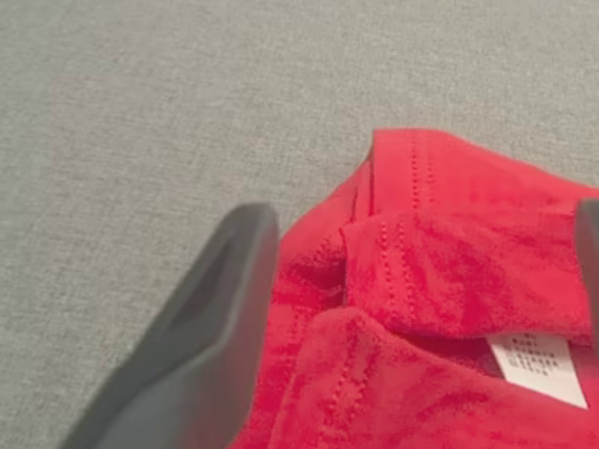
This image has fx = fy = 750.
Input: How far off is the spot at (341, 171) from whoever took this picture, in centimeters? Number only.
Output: 26.1
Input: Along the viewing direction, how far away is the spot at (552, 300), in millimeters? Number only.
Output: 196
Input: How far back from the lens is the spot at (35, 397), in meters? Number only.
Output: 0.205
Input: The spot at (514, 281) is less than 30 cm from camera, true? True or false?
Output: True.
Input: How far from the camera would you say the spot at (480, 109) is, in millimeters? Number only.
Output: 292
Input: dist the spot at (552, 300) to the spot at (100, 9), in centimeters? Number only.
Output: 22.9
